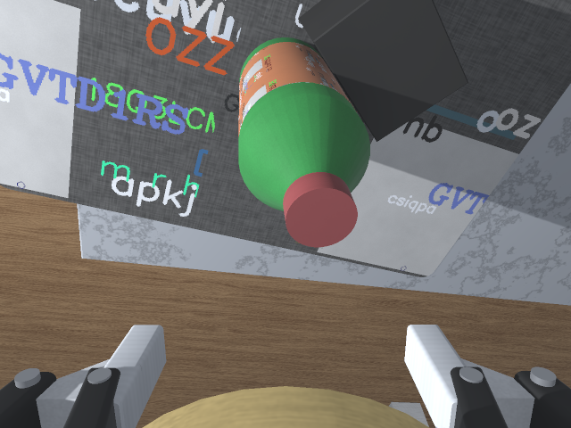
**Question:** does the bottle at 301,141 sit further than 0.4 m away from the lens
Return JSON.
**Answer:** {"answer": false}

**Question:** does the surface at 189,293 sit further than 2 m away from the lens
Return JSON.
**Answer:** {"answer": false}

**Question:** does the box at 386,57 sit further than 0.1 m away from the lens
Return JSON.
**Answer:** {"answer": true}

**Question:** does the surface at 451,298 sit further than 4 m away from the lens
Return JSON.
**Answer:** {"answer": false}

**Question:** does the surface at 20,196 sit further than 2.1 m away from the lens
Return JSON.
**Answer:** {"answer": false}

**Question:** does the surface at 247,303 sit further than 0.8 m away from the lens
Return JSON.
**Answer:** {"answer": true}

